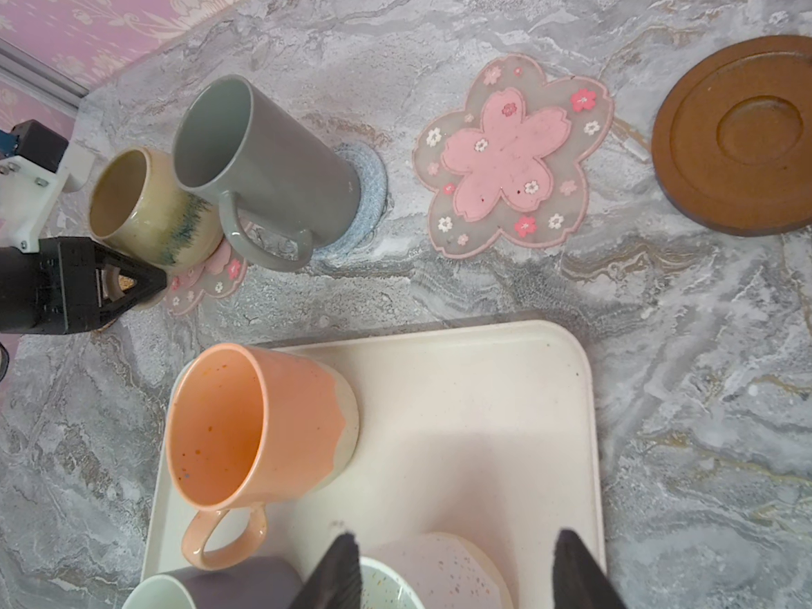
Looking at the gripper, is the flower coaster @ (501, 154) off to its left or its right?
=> right
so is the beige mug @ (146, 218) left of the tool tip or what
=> yep
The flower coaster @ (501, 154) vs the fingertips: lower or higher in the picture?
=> higher
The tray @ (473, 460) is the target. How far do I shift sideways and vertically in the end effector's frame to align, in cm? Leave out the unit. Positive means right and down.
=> [+1.6, +13.4]
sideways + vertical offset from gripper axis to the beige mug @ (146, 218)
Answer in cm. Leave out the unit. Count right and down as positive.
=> [-25.3, +3.7]
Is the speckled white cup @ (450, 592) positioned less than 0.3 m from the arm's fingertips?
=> yep
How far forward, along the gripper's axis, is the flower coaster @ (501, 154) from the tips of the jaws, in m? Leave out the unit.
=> 0.287
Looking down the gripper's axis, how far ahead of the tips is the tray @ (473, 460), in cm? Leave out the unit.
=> 15.7
